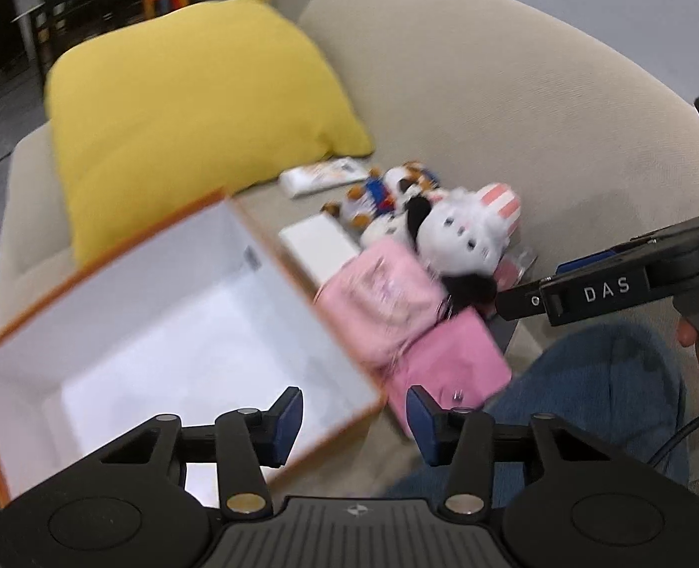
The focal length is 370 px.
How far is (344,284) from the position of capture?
11.17 inches

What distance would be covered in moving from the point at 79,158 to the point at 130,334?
0.205 m

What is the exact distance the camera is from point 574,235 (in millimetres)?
302

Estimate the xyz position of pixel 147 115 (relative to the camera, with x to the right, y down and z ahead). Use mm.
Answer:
(-224, -189, 334)

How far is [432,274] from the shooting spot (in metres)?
0.309

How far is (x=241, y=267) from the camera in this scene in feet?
1.119

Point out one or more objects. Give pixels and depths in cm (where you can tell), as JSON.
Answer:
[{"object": "square pink wallet", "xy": [449, 367], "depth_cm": 29.6}, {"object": "orange box", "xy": [105, 292]}, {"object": "white plush cat", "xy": [464, 233], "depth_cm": 28.0}, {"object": "soft pink pouch", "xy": [379, 297], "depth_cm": 28.9}, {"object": "yellow cushion", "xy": [195, 113], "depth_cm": 35.9}, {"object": "beige sofa", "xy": [504, 98], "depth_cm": 30.8}]

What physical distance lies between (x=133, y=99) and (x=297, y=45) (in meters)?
0.217

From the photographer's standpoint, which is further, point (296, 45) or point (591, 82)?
point (296, 45)

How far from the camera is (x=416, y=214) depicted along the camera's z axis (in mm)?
299

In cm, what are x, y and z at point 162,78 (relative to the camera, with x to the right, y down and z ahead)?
(-21.7, -24.1, 33.8)

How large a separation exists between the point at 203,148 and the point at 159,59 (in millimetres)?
137

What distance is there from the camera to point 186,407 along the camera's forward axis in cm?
27.6

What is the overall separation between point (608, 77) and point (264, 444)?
1.153ft

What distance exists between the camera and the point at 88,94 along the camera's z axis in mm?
301

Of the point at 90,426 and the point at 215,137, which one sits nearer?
the point at 90,426

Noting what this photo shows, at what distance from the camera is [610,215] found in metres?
0.267
